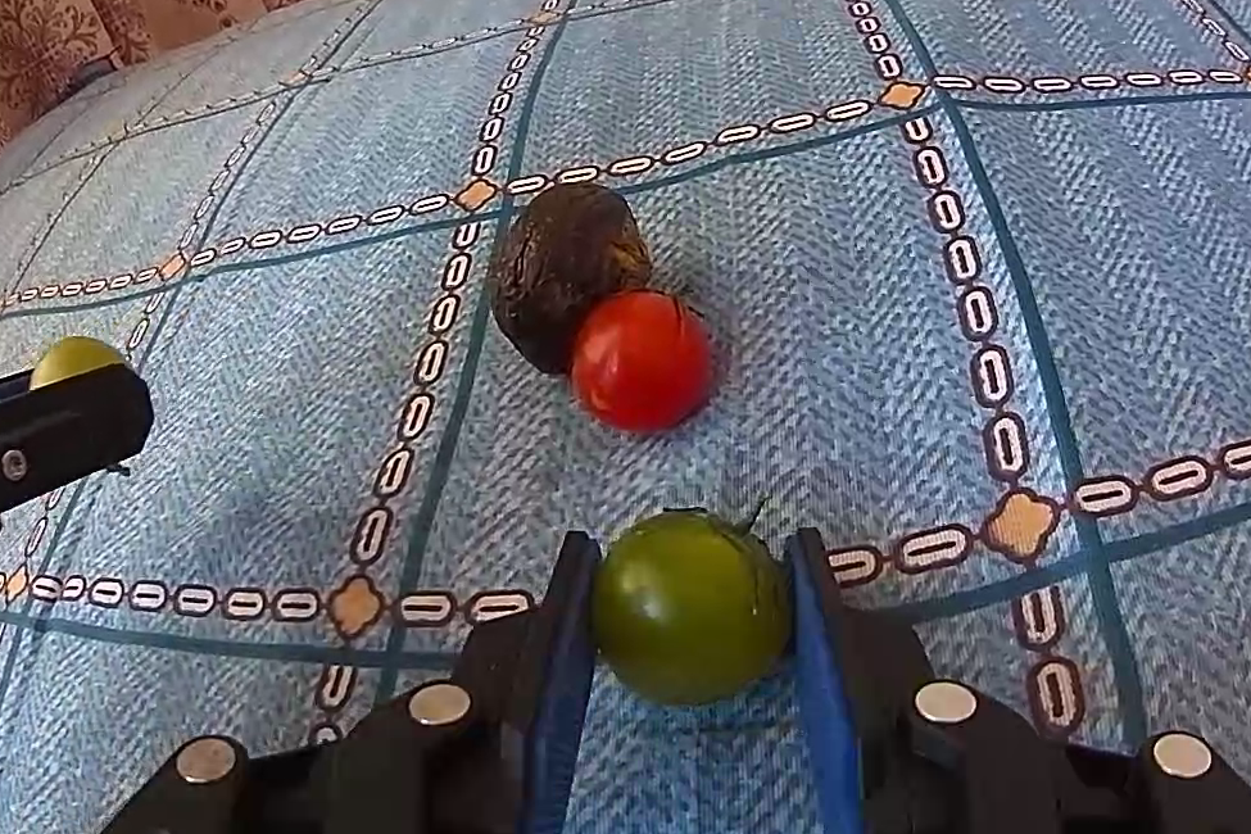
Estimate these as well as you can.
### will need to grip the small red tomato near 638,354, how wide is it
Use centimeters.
2.7 centimetres

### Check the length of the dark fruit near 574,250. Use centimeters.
3.7 centimetres

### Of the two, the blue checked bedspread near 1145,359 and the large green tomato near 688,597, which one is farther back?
The blue checked bedspread

